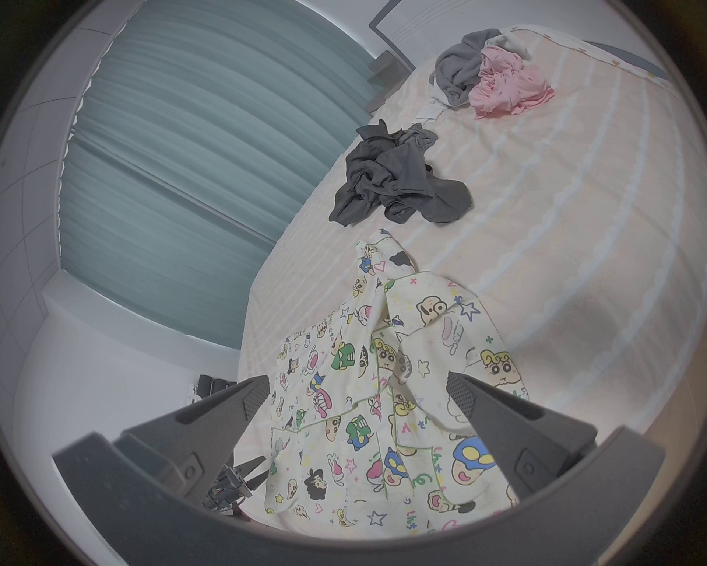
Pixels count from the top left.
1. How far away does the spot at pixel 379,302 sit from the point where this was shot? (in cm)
28
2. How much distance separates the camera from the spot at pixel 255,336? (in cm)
81
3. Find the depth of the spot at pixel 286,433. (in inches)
14
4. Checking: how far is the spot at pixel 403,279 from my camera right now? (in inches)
9
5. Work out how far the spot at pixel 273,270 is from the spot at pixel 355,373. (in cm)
91
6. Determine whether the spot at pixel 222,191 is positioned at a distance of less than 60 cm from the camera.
No
